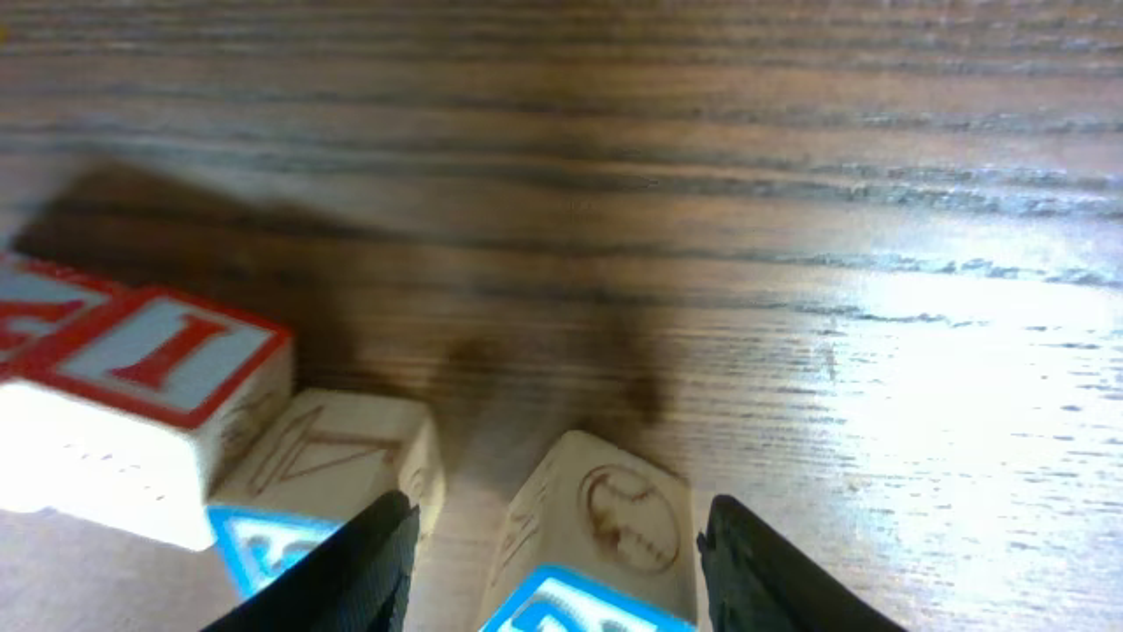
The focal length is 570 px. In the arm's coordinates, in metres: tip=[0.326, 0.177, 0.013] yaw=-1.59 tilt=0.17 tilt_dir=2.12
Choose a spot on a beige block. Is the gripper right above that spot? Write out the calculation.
Beige block: at (599, 515)
Going straight down, the gripper lands at: (555, 523)
Offset right in the picture ≈ 0.007 m
Offset up in the picture ≈ -0.001 m
Picture right, in the arm's axes = (cos(yaw), sin(yaw)) = (cos(-1.59), sin(-1.59)) = (-0.019, -1.000)
Picture up, in the arm's axes = (-sin(yaw), cos(yaw)) = (1.000, -0.019)
Move = offset right × picture right + offset up × picture up = 0.007 × (-0.019, -1.000) + (-0.001) × (1.000, -0.019) = (-0.001, -0.007) m
Goal = tip + move = (0.326, 0.177) + (-0.001, -0.007) = (0.325, 0.170) m
Length of the move = √((-0.001)² + (-0.007)²) = 0.007 m
Lined up (within 0.02 m)? 0.007 < 0.02, so yes
